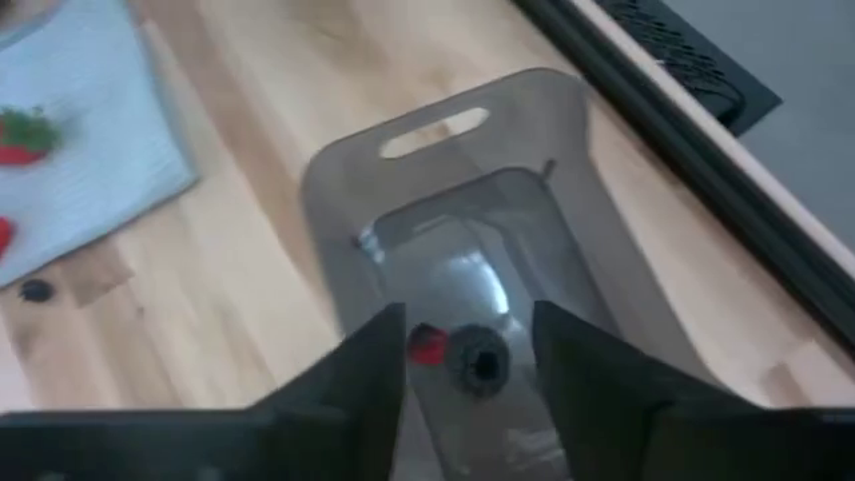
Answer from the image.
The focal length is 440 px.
axial distance tip to the tub seen at (454, 241) ... 155 millimetres.
